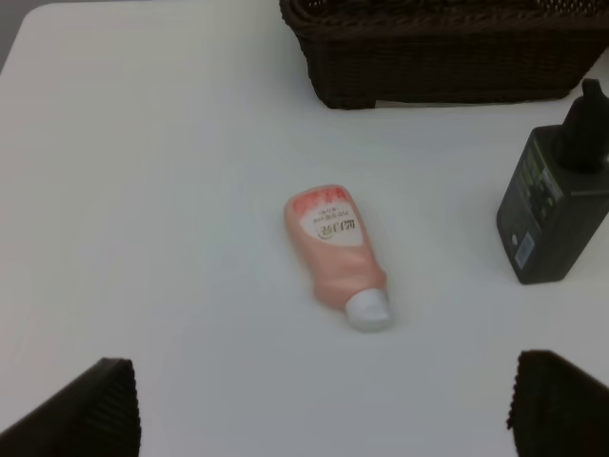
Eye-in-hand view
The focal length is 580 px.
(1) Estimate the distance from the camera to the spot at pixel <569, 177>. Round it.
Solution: 35 centimetres
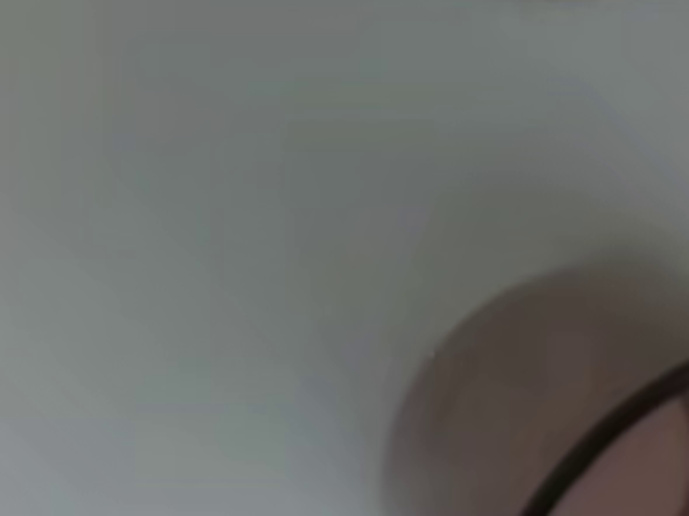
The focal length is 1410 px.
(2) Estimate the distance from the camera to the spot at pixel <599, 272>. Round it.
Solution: 21 centimetres
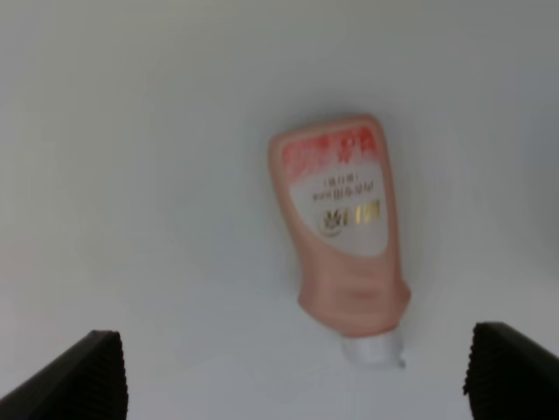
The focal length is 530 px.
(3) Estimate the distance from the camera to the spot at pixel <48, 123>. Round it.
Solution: 26 centimetres
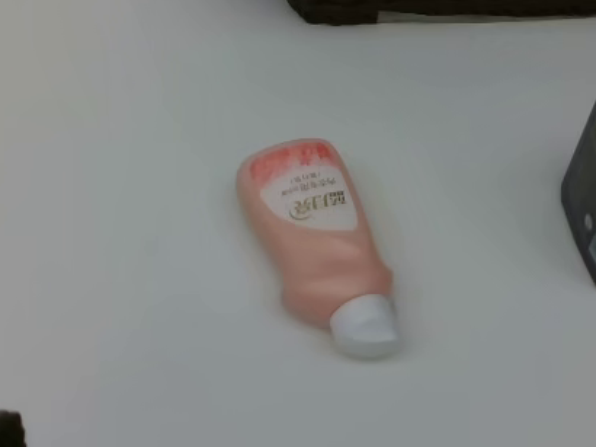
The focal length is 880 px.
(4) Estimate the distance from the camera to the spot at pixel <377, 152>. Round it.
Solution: 47 centimetres
